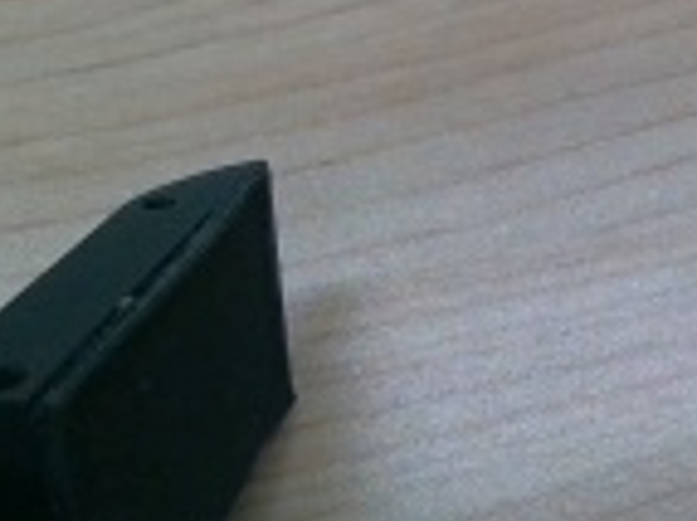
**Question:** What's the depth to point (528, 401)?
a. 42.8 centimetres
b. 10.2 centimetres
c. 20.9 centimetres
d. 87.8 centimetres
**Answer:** b

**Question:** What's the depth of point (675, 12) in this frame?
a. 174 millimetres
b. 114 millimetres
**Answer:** b

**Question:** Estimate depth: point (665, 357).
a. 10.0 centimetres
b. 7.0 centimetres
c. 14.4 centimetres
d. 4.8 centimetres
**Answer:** a

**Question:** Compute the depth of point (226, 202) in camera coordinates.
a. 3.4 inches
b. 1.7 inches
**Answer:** a

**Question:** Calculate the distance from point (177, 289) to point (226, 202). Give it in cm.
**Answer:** 1.1 centimetres

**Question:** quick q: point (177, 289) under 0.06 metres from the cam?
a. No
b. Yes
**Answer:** a

